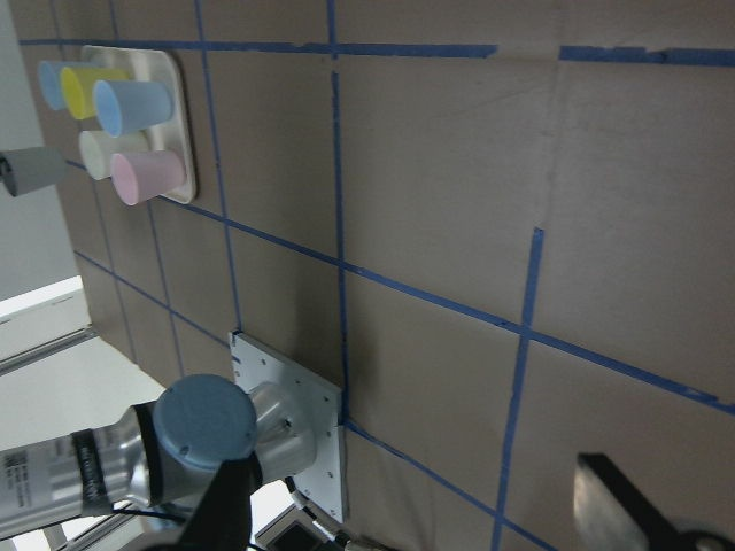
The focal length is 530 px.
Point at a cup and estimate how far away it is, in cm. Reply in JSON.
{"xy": [131, 106], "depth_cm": 72.5}
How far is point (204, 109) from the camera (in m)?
0.726
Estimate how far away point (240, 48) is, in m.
0.631
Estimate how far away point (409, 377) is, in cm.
62.8
